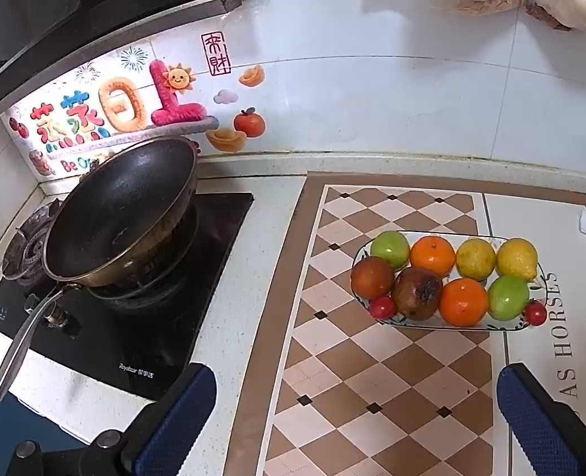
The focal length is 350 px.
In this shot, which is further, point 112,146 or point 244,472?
point 112,146

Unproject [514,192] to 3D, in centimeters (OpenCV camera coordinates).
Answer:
(39.9, -9.3, 53.0)

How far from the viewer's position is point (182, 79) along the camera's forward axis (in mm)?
560

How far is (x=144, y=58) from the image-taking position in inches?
21.04

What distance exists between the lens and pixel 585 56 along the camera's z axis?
32.6 centimetres

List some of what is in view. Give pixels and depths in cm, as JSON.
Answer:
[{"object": "oval plate", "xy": [470, 328], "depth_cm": 37.1}, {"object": "dark spotted fruit", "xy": [417, 292], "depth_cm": 37.0}, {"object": "black wok", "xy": [123, 220], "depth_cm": 57.9}]

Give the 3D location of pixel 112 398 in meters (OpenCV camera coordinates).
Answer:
(-0.280, 0.226, 0.422)

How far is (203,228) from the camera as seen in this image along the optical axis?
23.88 inches

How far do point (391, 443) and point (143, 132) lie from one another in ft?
2.36

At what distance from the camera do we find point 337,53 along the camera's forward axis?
0.47 meters

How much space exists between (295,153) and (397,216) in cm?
22.9

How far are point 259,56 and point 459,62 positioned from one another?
31.2 cm

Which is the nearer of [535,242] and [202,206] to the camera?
[535,242]

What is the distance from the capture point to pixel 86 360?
18.43 inches

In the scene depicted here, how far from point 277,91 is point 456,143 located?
12.69 inches

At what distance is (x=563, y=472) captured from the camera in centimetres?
4.8

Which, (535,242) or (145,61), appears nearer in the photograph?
(535,242)

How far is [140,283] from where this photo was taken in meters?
0.47
